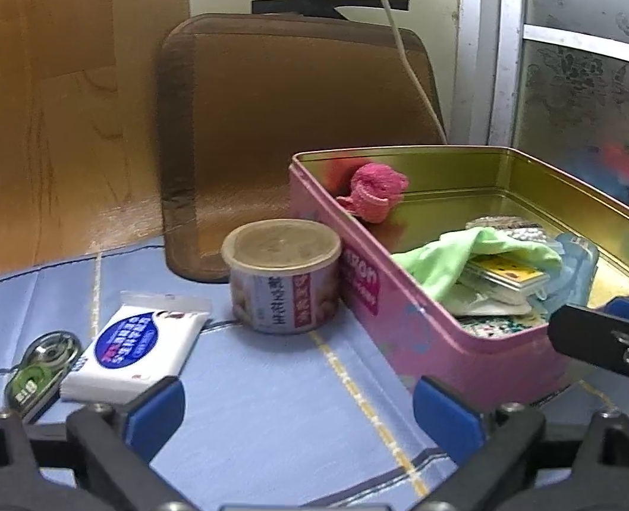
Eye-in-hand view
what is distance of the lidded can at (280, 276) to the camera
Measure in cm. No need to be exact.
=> 28 centimeters
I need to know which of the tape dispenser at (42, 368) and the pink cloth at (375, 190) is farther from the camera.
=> the pink cloth
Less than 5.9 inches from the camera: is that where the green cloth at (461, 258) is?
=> no
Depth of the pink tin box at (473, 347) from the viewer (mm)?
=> 200 millimeters
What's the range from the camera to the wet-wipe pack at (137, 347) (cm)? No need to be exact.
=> 27 centimeters
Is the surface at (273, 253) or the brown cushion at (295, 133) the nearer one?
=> the surface at (273, 253)
